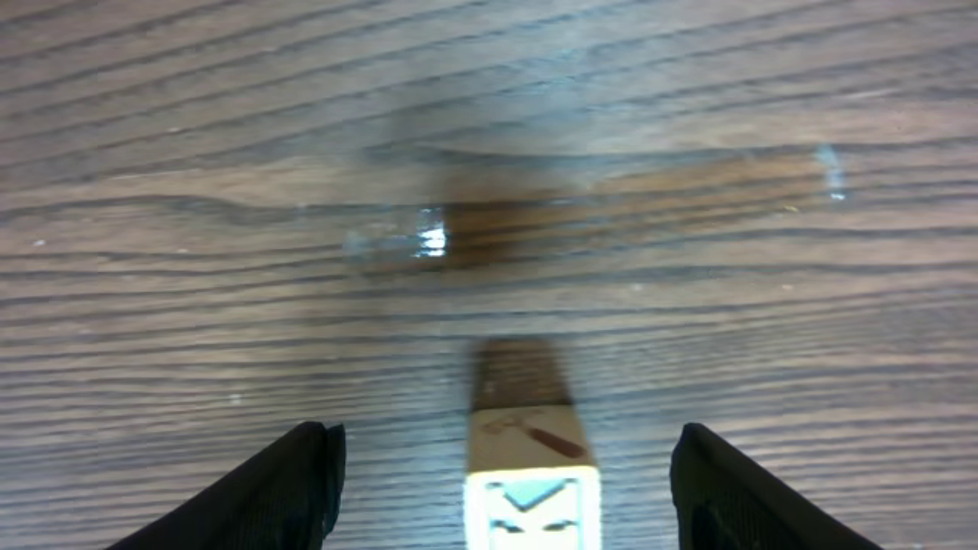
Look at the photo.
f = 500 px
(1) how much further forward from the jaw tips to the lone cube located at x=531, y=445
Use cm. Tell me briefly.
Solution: The lone cube located at x=531, y=445: 2.1 cm.
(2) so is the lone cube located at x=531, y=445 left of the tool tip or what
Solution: no
